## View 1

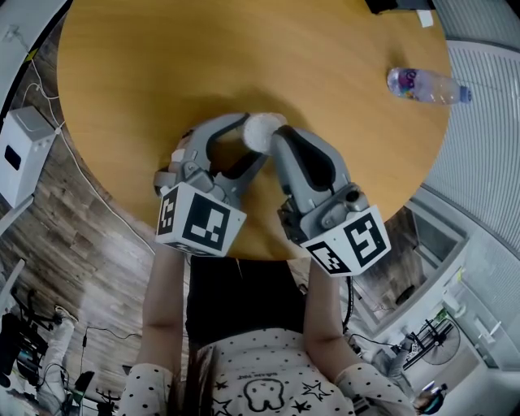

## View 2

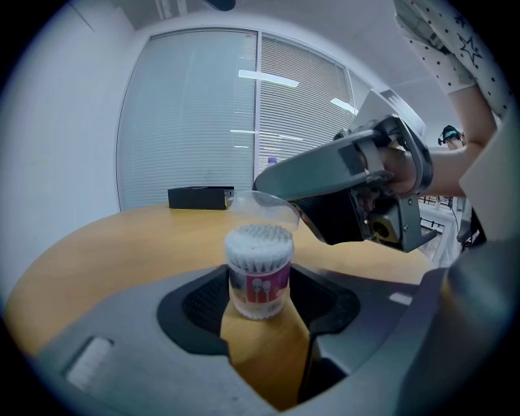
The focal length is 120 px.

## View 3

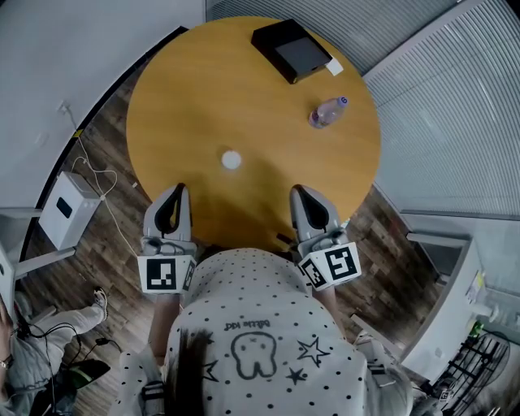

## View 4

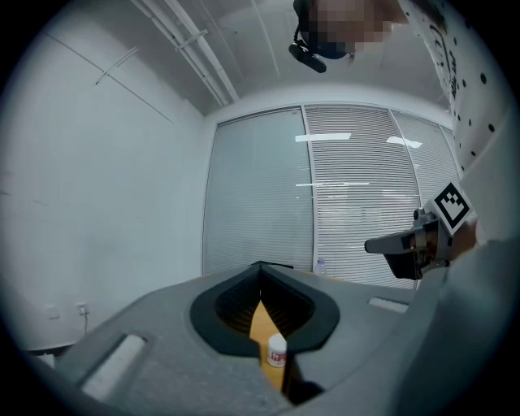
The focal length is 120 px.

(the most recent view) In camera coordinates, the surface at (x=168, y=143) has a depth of 104.1 cm.
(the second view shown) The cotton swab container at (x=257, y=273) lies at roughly 7.2 cm from the camera.
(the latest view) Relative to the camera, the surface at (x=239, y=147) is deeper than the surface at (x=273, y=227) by 24.3 cm.
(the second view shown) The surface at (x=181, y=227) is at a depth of 28.0 cm.
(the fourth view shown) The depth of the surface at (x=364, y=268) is 75.8 cm.
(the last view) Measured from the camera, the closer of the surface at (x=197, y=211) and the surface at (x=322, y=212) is the surface at (x=322, y=212).
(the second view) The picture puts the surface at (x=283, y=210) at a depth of 8.1 cm.
